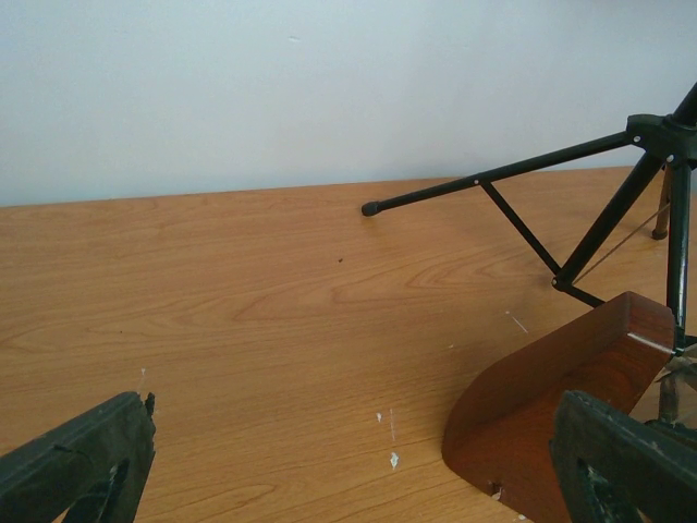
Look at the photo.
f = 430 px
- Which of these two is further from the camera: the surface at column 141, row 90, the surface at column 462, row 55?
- Between the surface at column 141, row 90 and the surface at column 462, row 55, the one lying at greater depth is the surface at column 462, row 55.
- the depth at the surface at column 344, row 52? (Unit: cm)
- The estimated depth of the surface at column 344, row 52 from the camera is 48.6cm.
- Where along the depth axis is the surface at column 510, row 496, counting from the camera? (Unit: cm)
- Looking through the camera, the surface at column 510, row 496 is about 33.2cm away.
